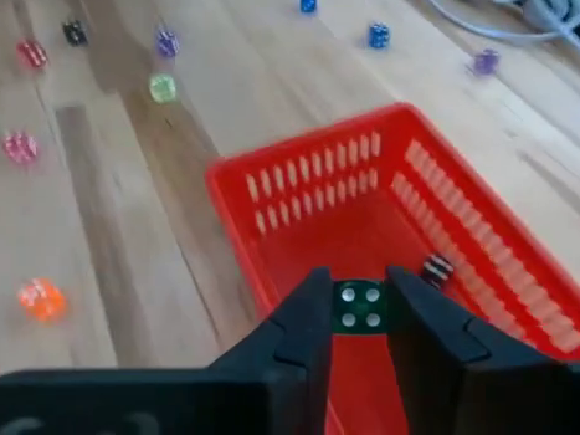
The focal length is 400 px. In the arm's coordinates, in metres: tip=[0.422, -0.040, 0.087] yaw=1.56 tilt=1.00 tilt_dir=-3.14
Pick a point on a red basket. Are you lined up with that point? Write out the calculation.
Red basket: pixel (415, 224)
Where the gripper would land, going straight down: (348, 373)
Error right in the image: about 0.040 m
Error up in the image: about 0.079 m
Image right, in the arm's axes = (cos(yaw), sin(yaw)) = (cos(1.56), sin(1.56)) = (0.011, 1.000)
Image up, in the arm's axes = (-sin(yaw), cos(yaw)) = (-1.000, 0.011)
Move = error right * image right + error up * image up = 0.040 * (0.011, 1.000) + 0.079 * (-1.000, 0.011) = (-0.079, 0.041) m
New position = tip + move = (0.422, -0.040) + (-0.079, 0.041) = (0.343, 0.001) m
Length of the move = sqrt((-0.079)^2 + 0.041^2) = 0.089 m
Lined up (within 0.02 m)? 0.089 >= 0.02, so no
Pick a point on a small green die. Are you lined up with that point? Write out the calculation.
Small green die: pixel (359, 303)
Where the gripper would land, going straight down: (348, 373)
Error right in the image: about -0.002 m
Error up in the image: about -0.010 m, ignoring height (the point only appears above the landing spot because of the viewpoint)
Image right, in the arm's axes = (cos(yaw), sin(yaw)) = (cos(1.56), sin(1.56)) = (0.011, 1.000)
Image up, in the arm's axes = (-sin(yaw), cos(yaw)) = (-1.000, 0.011)
Move = error right * image right + error up * image up = -0.002 * (0.011, 1.000) + (-0.010) * (-1.000, 0.011) = (0.010, -0.002) m
New position = tip + move = (0.422, -0.040) + (0.010, -0.002) = (0.432, -0.042) m
Length of the move = sqrt(0.010^2 + (-0.002)^2) = 0.010 m
Lined up (within 0.02 m)? 0.010 < 0.02, so yes
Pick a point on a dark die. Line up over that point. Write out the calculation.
Dark die: pixel (436, 270)
Where the gripper would land, going straight down: (348, 373)
Error right in the image: about 0.045 m
Error up in the image: about 0.047 m
Image right, in the arm's axes = (cos(yaw), sin(yaw)) = (cos(1.56), sin(1.56)) = (0.011, 1.000)
Image up, in the arm's axes = (-sin(yaw), cos(yaw)) = (-1.000, 0.011)
Move = error right * image right + error up * image up = 0.045 * (0.011, 1.000) + 0.047 * (-1.000, 0.011) = (-0.047, 0.046) m
New position = tip + move = (0.422, -0.040) + (-0.047, 0.046) = (0.375, 0.006) m
Length of the move = sqrt((-0.047)^2 + 0.046^2) = 0.066 m
Already lined up (within 0.02 m)? 0.066 >= 0.02, so no
